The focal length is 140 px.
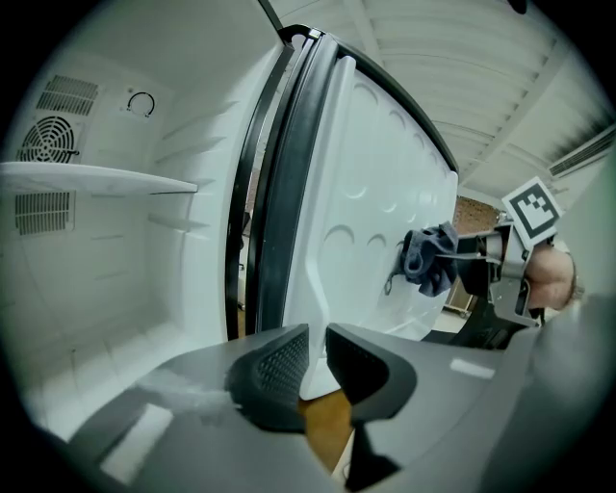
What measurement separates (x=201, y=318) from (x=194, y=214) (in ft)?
0.379

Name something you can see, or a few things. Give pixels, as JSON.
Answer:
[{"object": "vented back wall", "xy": [43, 141]}, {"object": "shelf", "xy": [95, 177]}]

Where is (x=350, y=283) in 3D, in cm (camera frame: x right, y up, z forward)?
(4.6, -4.1, 17.5)

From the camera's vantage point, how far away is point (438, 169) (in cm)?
21.5

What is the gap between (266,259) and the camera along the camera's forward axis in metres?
0.110

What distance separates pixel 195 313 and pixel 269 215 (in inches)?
5.85

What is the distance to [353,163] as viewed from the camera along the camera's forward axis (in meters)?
0.134

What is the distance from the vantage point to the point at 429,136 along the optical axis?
17.8 centimetres

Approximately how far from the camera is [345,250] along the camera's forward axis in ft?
0.514

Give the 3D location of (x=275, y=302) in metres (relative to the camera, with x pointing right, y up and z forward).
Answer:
(-0.034, -0.046, 0.122)

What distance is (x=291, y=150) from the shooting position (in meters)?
0.095

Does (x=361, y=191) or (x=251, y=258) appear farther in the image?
(x=361, y=191)

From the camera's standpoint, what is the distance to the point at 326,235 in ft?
0.462

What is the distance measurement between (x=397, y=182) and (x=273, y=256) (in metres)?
0.181

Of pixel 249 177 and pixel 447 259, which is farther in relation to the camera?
pixel 447 259

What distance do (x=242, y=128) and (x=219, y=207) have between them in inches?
2.90

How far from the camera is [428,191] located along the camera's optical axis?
0.691ft

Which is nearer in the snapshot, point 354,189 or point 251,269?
point 251,269
